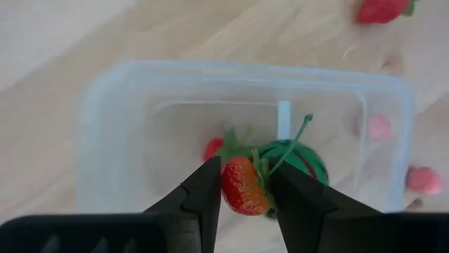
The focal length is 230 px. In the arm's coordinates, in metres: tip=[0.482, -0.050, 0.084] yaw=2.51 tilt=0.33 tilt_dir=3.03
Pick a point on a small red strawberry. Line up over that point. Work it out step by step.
Small red strawberry: at (215, 143)
Going straight down, the gripper lands at: (247, 167)
Gap right in the picture ≈ 0.005 m, ignoring height (the point only appears left of the landing spot because of the viewpoint)
Gap up in the picture ≈ -0.008 m, ignoring height (the point only appears above the landing spot because of the viewpoint)
Picture right, in the arm's axes = (cos(yaw), sin(yaw)) = (cos(2.51), sin(2.51)) = (-0.807, 0.590)
Picture up, in the arm's axes = (-sin(yaw), cos(yaw)) = (-0.590, -0.807)
Move = gap right × picture right + gap up × picture up = 0.005 × (-0.807, 0.590) + (-0.008) × (-0.590, -0.807) = (0.001, 0.009) m
Goal = tip + move = (0.482, -0.050) + (0.001, 0.009) = (0.483, -0.041) m
Length of the move = √(0.001² + 0.009²) = 0.009 m
Lined up to begin with (within 0.02 m)? 0.009 < 0.02, so yes
